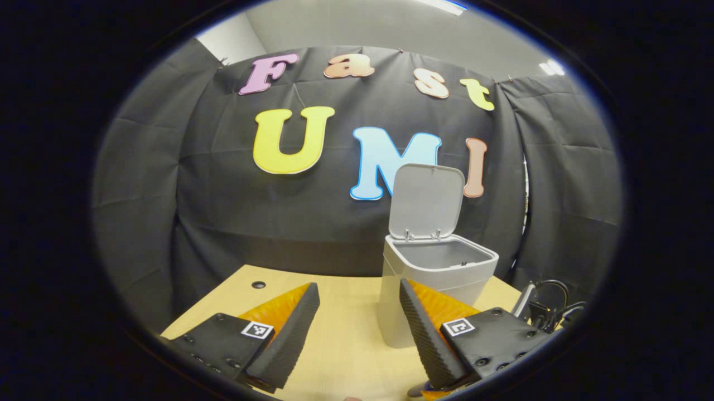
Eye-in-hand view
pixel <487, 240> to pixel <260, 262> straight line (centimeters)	114.5
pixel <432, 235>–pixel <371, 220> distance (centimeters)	29.2
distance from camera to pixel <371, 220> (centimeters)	70.9
